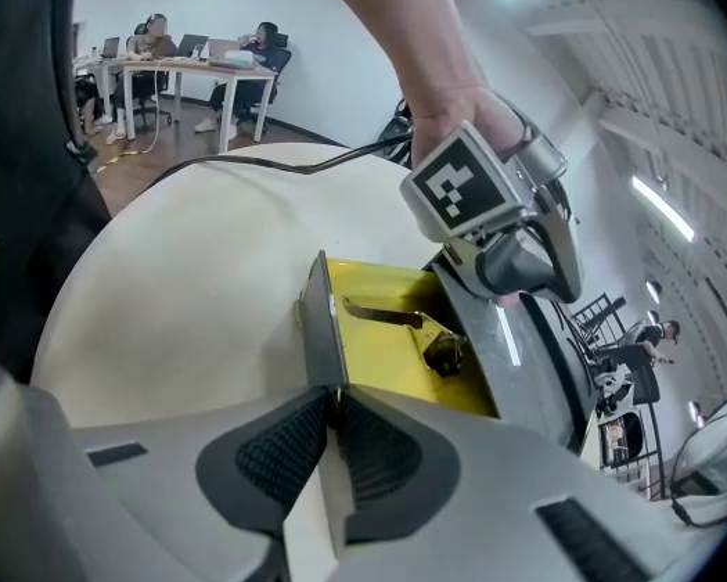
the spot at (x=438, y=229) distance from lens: 13.8 centimetres
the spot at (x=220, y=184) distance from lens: 19.1 centimetres
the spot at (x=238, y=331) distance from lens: 13.1 centimetres
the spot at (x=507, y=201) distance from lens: 9.6 centimetres
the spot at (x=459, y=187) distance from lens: 10.8 centimetres
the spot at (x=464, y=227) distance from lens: 12.4 centimetres
